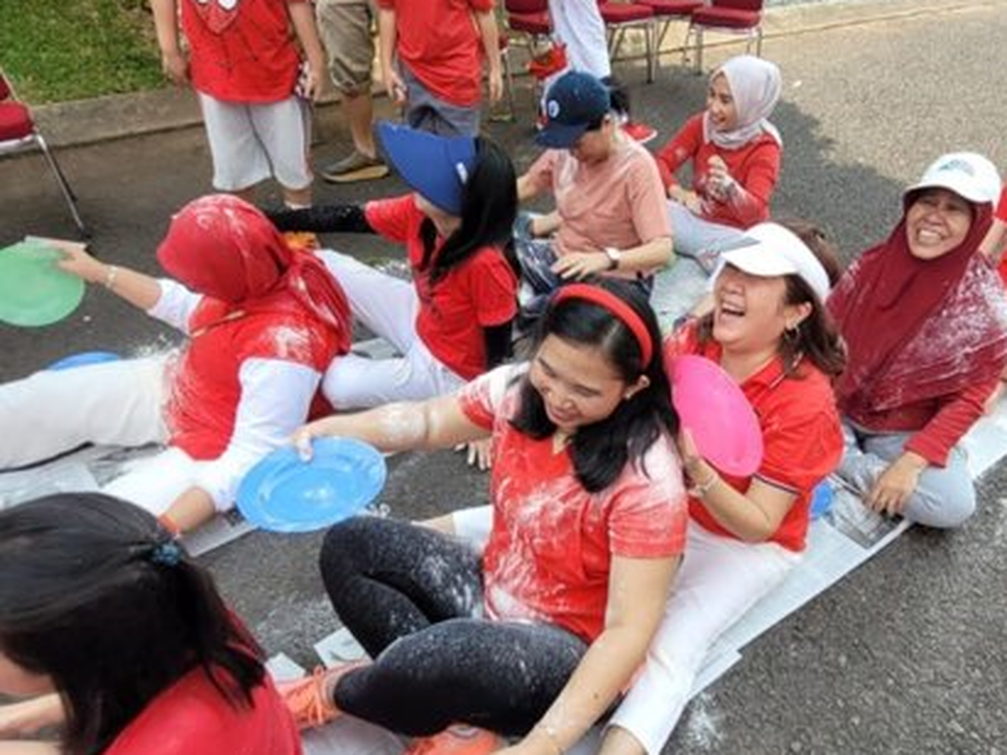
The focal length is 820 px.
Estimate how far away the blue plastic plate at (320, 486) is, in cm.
210.7
